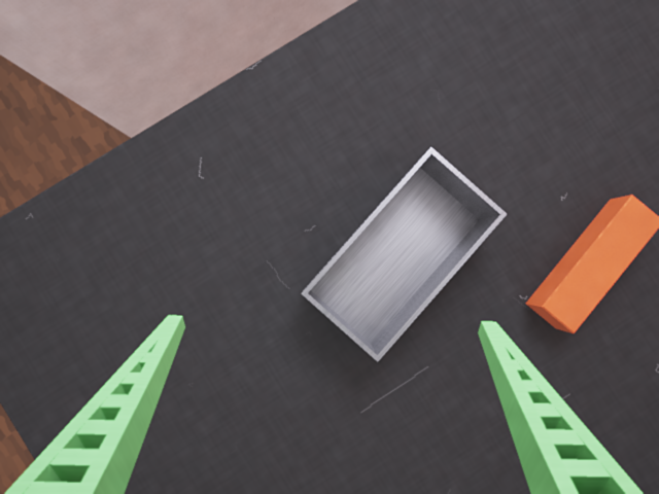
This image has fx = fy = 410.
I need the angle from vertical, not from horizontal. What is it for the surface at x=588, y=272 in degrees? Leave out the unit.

90

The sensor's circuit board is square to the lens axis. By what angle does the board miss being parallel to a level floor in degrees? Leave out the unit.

2

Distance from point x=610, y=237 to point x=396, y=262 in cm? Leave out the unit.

12.8

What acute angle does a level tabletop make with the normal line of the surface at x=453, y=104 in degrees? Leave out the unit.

90

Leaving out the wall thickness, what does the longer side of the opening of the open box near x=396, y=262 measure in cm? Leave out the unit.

10.6

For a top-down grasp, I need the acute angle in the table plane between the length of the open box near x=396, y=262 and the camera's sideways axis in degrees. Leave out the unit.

48

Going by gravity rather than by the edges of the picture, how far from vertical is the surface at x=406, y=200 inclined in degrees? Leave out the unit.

90

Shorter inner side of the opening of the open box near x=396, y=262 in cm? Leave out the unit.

5.2

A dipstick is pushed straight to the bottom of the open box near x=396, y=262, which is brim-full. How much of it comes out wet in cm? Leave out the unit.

3.2

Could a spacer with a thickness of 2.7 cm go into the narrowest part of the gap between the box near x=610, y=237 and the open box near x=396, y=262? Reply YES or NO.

YES

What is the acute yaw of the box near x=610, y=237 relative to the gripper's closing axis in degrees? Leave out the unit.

51

